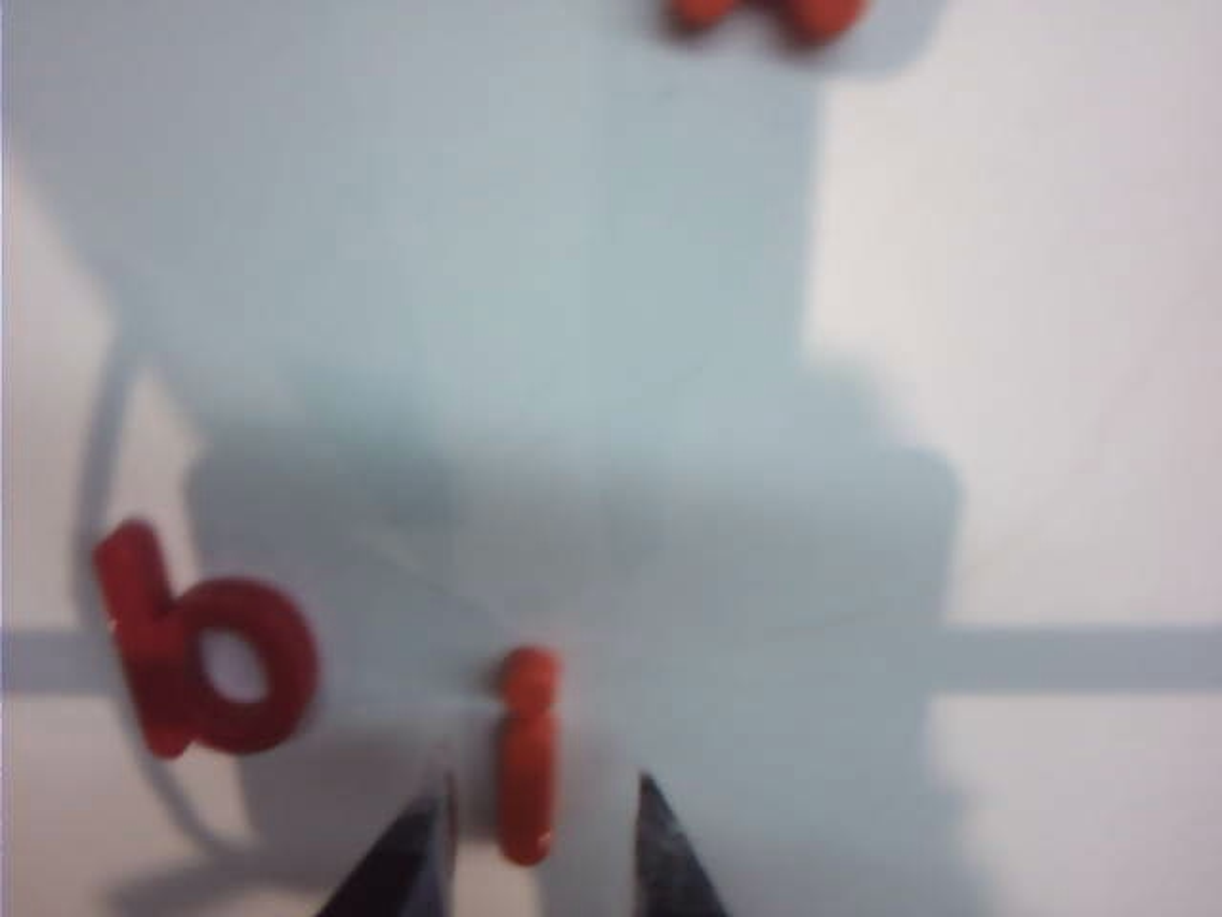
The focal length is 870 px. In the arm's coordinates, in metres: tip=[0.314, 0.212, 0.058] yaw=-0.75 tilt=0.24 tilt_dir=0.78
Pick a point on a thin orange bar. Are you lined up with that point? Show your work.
Thin orange bar: pixel (529, 755)
Spot straight below the gripper: (557, 679)
Gap right in the picture ≈ -0.004 m
Gap up in the picture ≈ -0.010 m
Picture right, in the arm's axes = (cos(yaw), sin(yaw)) = (cos(-0.75), sin(-0.75)) = (0.732, -0.682)
Picture up, in the arm's axes = (-sin(yaw), cos(yaw)) = (0.682, 0.732)
Move = gap right × picture right + gap up × picture up = -0.004 × (0.732, -0.682) + (-0.010) × (0.682, 0.732) = (-0.010, -0.005) m
Target = tip + move = (0.314, 0.212) + (-0.010, -0.005) = (0.304, 0.207) m
Distance to move = √((-0.010)² + (-0.005)²) = 0.011 m
Lined up (within 0.02 m)? 0.011 < 0.02, so yes
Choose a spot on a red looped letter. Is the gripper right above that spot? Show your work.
Red looped letter: pixel (201, 660)
Spot straight below the gripper: (557, 679)
Gap right in the picture ≈ -0.048 m
Gap up in the picture ≈ 0.003 m
Picture right, in the arm's axes = (cos(yaw), sin(yaw)) = (cos(-0.75), sin(-0.75)) = (0.732, -0.682)
Picture up, in the arm's axes = (-sin(yaw), cos(yaw)) = (0.682, 0.732)
Move = gap right × picture right + gap up × picture up = -0.048 × (0.732, -0.682) + 0.003 × (0.682, 0.732) = (-0.033, 0.035) m
Target = tip + move = (0.314, 0.212) + (-0.033, 0.035) = (0.281, 0.247) m
Distance to move = √((-0.033)² + 0.035²) = 0.048 m
Lined up (within 0.02 m)? 0.048 ≥ 0.02, so no
